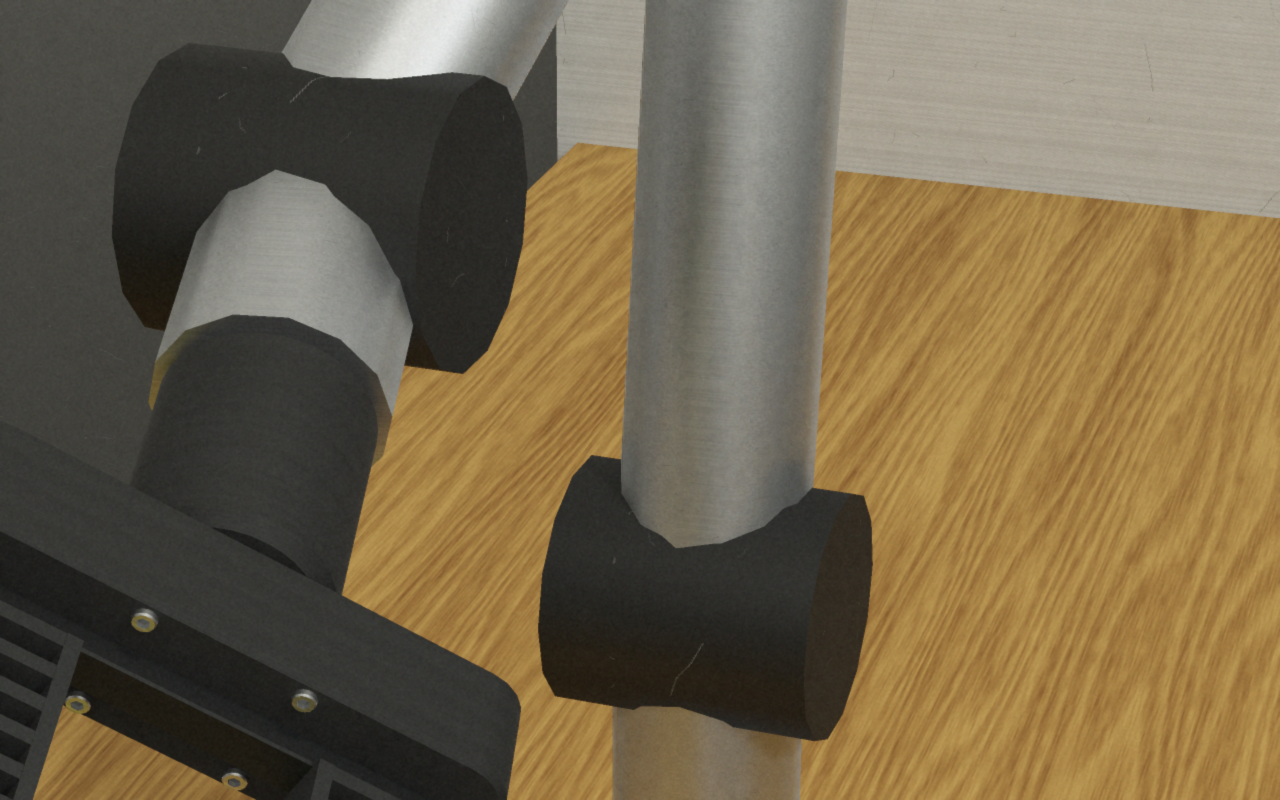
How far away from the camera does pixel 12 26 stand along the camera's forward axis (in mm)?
4375

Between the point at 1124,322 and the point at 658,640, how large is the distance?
0.74 meters

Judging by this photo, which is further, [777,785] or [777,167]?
[777,785]

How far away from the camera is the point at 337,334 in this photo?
25.33 inches

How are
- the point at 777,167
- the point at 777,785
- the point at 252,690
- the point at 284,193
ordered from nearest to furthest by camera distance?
the point at 252,690
the point at 284,193
the point at 777,167
the point at 777,785

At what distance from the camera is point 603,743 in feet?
3.73

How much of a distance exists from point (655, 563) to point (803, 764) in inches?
12.99

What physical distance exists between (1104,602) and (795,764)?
0.42 metres

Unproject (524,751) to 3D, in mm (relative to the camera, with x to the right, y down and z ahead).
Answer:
(-41, 126, 1132)

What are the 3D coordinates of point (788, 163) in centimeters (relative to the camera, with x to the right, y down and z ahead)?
(3.7, -5.9, 78.5)

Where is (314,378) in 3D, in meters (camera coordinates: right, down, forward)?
(-0.066, -0.004, 0.634)

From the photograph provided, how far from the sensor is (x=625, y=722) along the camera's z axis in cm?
84.0

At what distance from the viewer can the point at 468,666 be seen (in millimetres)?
614

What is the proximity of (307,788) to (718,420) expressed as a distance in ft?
0.77

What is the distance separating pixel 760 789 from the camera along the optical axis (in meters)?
0.84

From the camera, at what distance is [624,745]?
0.84 meters

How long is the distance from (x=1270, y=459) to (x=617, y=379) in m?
0.30

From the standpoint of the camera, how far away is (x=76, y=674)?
1.913ft

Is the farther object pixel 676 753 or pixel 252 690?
pixel 676 753

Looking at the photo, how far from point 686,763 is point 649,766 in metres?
0.01

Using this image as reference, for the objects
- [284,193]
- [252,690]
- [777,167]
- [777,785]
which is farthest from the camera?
[777,785]

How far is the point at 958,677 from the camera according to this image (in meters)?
1.18
